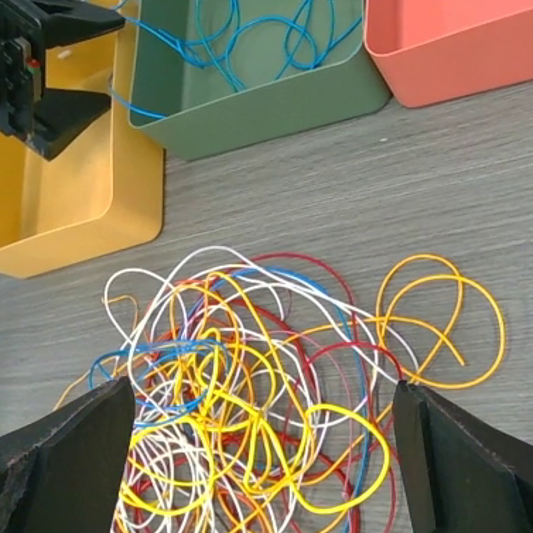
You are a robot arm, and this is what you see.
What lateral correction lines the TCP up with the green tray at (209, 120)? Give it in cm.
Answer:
Maybe 4.3 cm to the left.
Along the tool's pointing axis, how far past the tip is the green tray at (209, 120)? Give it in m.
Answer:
Approximately 0.275 m.
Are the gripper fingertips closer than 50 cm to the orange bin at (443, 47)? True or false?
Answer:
true
